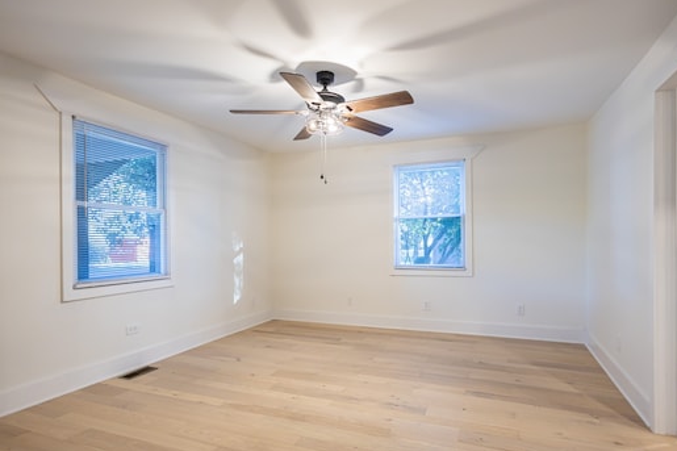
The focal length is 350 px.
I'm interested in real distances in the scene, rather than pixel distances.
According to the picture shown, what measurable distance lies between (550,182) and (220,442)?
13.5ft

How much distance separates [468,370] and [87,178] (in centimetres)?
375

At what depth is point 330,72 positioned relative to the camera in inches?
104

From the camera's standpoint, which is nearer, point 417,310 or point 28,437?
point 28,437

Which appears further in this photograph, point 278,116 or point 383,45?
point 278,116

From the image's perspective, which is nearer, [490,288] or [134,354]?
[134,354]

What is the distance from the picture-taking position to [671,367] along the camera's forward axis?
1.94 m

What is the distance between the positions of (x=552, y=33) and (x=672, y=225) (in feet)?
4.52

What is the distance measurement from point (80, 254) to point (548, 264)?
187 inches

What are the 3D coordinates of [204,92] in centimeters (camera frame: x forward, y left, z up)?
(317, 116, 115)

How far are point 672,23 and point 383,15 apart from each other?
167cm

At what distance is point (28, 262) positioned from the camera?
2686 mm

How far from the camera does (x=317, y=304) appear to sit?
507 centimetres

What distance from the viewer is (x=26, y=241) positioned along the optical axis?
8.81 feet

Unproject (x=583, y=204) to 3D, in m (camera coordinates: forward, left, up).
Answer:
(3.81, -2.79, 0.24)

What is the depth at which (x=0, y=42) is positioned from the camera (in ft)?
8.11

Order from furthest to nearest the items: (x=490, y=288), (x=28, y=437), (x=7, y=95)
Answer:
(x=490, y=288) → (x=7, y=95) → (x=28, y=437)

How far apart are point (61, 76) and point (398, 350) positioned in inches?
152

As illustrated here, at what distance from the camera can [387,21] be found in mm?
2066

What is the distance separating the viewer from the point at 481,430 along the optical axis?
206 centimetres

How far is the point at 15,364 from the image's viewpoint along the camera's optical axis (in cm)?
257

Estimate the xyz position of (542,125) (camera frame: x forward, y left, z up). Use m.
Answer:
(3.89, -2.33, 1.13)

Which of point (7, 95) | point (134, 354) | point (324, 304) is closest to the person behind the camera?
point (7, 95)
